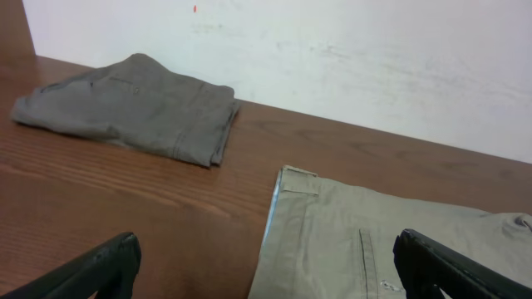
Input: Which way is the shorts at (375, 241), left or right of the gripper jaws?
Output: right
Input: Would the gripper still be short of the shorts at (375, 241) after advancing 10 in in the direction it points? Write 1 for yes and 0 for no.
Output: 0
